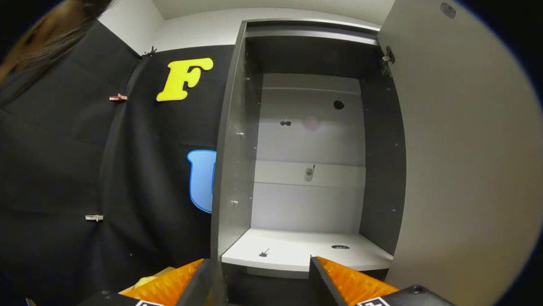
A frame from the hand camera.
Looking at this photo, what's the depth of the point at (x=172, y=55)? 99.6 centimetres
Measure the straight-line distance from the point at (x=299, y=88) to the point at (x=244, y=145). 36.2 centimetres
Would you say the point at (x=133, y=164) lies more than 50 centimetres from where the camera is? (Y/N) Y
